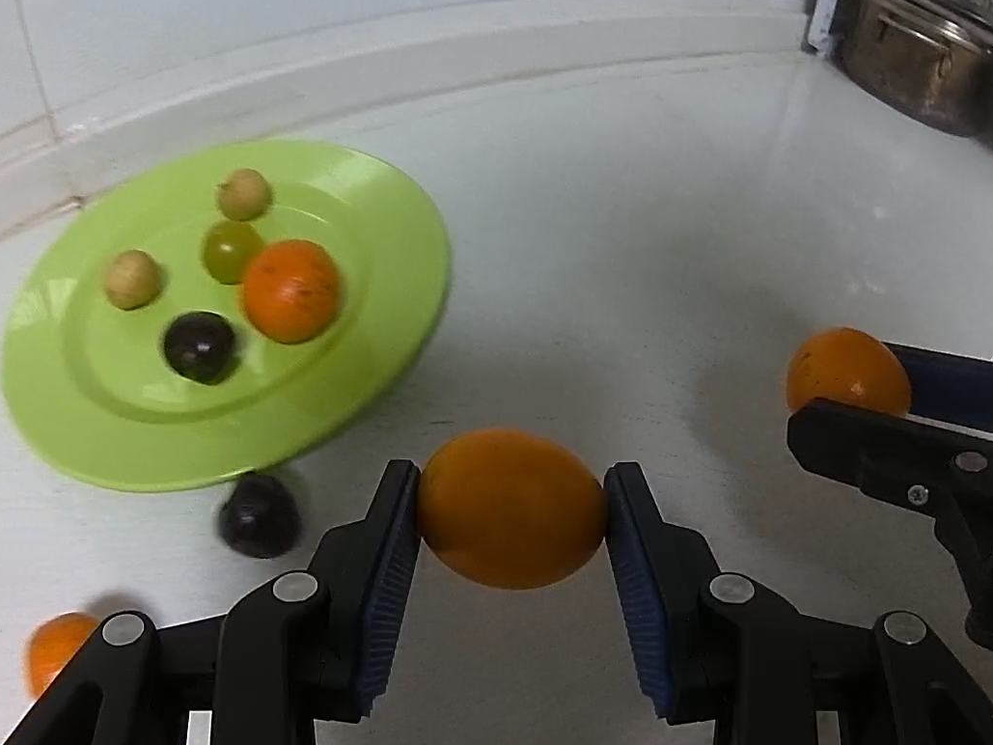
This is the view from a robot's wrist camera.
Looking from the camera, on which side of the green fruit at (232, 244) would you find the orange at (510, 510), right or left? Answer: right
If the image were wrongly displayed as its mirror image, which way would one look from the green fruit at (232, 244) to find the orange at (510, 510), right or left? Answer: left
To stretch a string straight from the camera to one object, which needs the longer string, the green fruit at (232, 244) or the orange at (510, 510)? Answer: the green fruit
